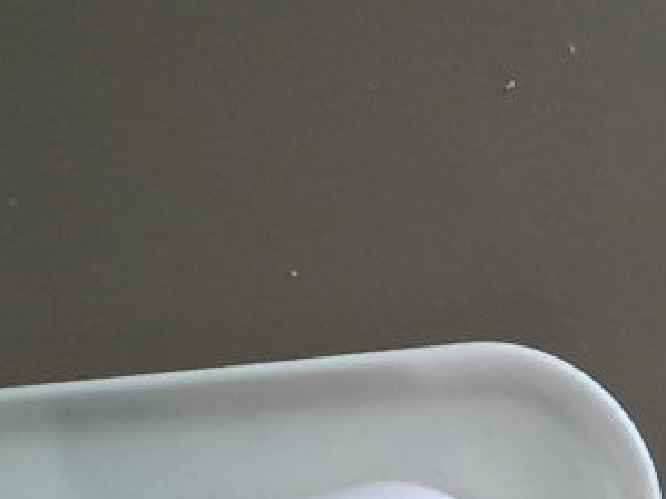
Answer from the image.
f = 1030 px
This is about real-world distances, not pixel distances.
Euclidean distance the spot at pixel 417,497 to the spot at pixel 99,21: 5.0 inches.
3D dist the spot at pixel 569,210 to the spot at pixel 43,261: 4.7 inches.
real distance the spot at pixel 542,384 to the spot at pixel 326,364: 1.8 inches.
camera range to the spot at pixel 43,261: 9.5 inches.
sensor-to-spot at pixel 402,495 distance: 8.6 inches.
